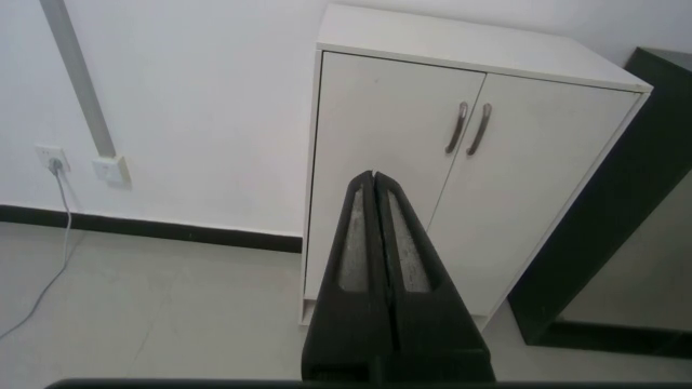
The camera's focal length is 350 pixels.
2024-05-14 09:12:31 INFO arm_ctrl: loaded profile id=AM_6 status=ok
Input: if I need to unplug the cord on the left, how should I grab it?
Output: Grip the plug body and pull it straight out rather than tugging on the cord.
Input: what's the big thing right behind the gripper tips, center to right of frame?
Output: It's a white two-door cabinet with curved metal handles.
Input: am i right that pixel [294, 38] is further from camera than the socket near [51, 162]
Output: no
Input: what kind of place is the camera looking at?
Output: Indoor room, white wall and pale floor
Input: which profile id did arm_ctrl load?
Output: AM_6
